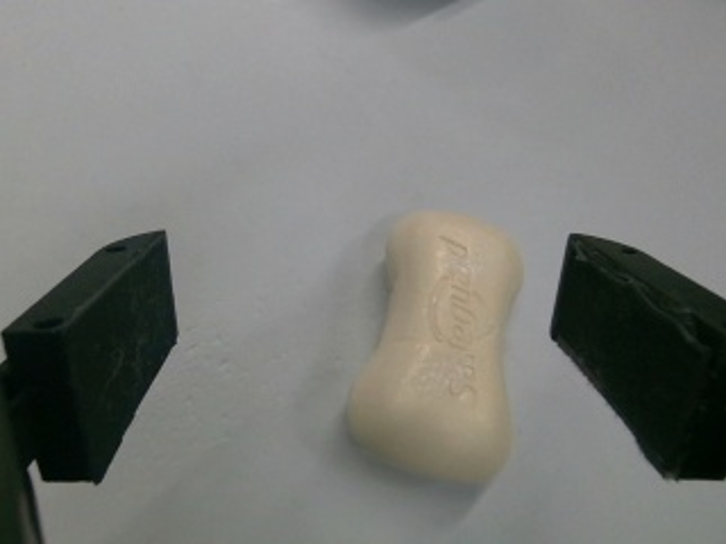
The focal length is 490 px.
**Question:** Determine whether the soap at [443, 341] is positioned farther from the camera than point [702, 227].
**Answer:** No

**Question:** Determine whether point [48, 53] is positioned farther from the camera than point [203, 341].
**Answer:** Yes

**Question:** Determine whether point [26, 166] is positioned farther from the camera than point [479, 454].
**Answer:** Yes

